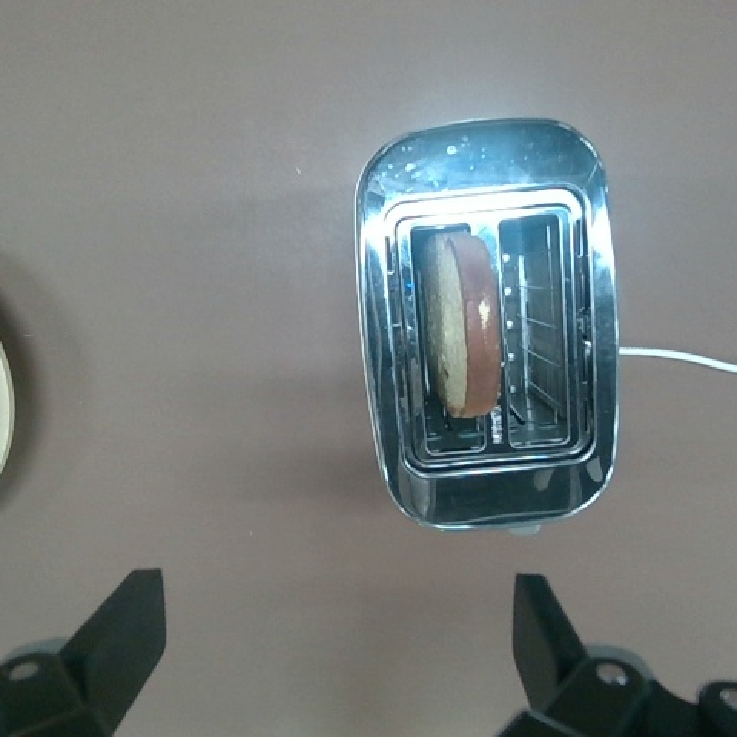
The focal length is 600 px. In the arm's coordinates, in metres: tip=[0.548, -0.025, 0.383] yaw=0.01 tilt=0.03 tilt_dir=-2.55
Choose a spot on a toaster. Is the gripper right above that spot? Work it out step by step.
Toaster: at (519, 185)
Going straight down, the gripper lands at: (373, 421)
Gap right in the picture: about 0.087 m
Gap up in the picture: about 0.141 m
Picture right, in the arm's axes = (cos(yaw), sin(yaw)) = (cos(0.01), sin(0.01)) = (1.000, 0.010)
Picture up, in the arm's axes = (-sin(yaw), cos(yaw)) = (-0.010, 1.000)
Move = gap right * picture right + gap up * picture up = 0.087 * (1.000, 0.010) + 0.141 * (-0.010, 1.000) = (0.086, 0.142) m
Target = tip + move = (0.548, -0.025) + (0.086, 0.142) = (0.634, 0.117) m
Length of the move = sqrt(0.086^2 + 0.142^2) = 0.166 m
Lined up (within 0.02 m)? 0.166 >= 0.02, so no
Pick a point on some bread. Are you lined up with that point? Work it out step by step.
Bread: at (461, 306)
Going straight down, the gripper lands at: (373, 421)
Gap right in the picture: about 0.049 m
Gap up in the picture: about 0.073 m
Picture right, in the arm's axes = (cos(yaw), sin(yaw)) = (cos(0.01), sin(0.01)) = (1.000, 0.010)
Picture up, in the arm's axes = (-sin(yaw), cos(yaw)) = (-0.010, 1.000)
Move = gap right * picture right + gap up * picture up = 0.049 * (1.000, 0.010) + 0.073 * (-0.010, 1.000) = (0.048, 0.073) m
Target = tip + move = (0.548, -0.025) + (0.048, 0.073) = (0.596, 0.048) m
Length of the move = sqrt(0.048^2 + 0.073^2) = 0.087 m
Lined up (within 0.02 m)? 0.087 >= 0.02, so no
